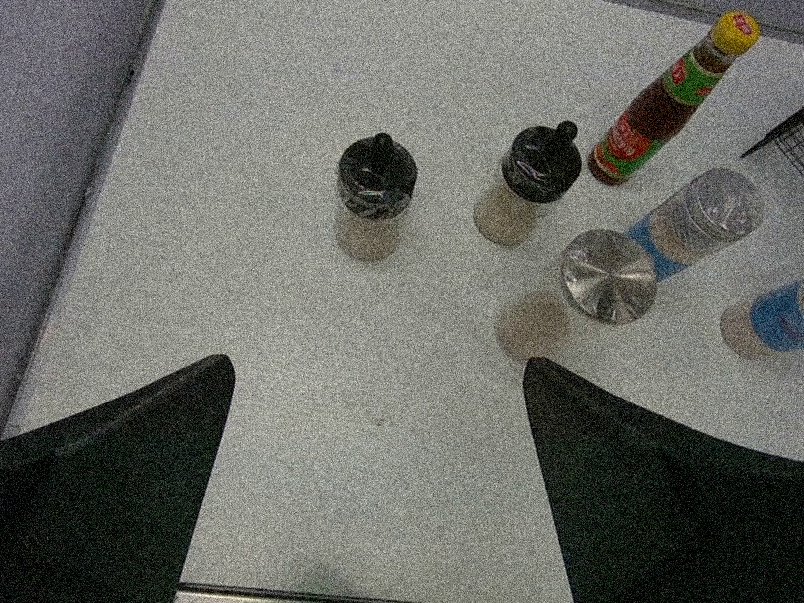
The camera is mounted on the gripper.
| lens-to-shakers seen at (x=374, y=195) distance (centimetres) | 36.4 |
